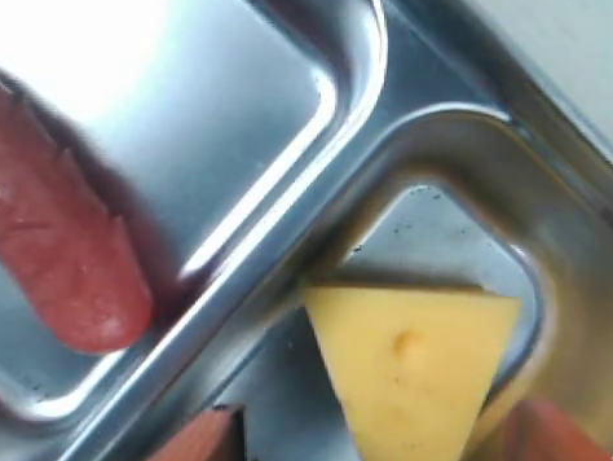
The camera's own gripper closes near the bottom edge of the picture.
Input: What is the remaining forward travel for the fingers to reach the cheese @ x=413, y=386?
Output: Roughly 3.2 cm
